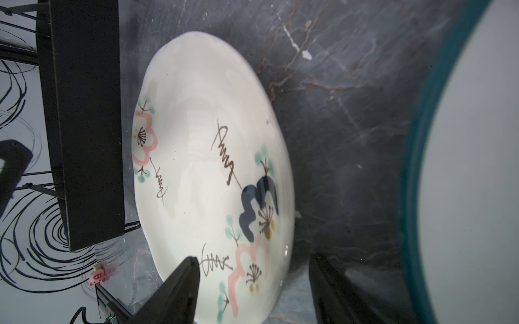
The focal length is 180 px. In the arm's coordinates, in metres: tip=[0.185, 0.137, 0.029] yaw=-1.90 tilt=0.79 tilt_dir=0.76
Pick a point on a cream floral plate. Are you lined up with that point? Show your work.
Cream floral plate: pixel (213, 172)
Going straight down, the gripper lands at: (262, 256)
Offset right in the picture ≈ -0.052 m
Offset up in the picture ≈ 0.037 m
Picture right, in the arm's axes = (cos(yaw), sin(yaw)) = (cos(-1.90), sin(-1.90)) = (-0.323, -0.946)
Picture up, in the arm's axes = (-sin(yaw), cos(yaw)) = (0.946, -0.323)
Move = offset right × picture right + offset up × picture up = -0.052 × (-0.323, -0.946) + 0.037 × (0.946, -0.323) = (0.052, 0.037) m
New position = tip + move = (0.185, 0.137) + (0.052, 0.037) = (0.237, 0.174) m
Length of the move = √(0.052² + 0.037²) = 0.064 m
Lined up (within 0.02 m)? 0.064 ≥ 0.02, so no
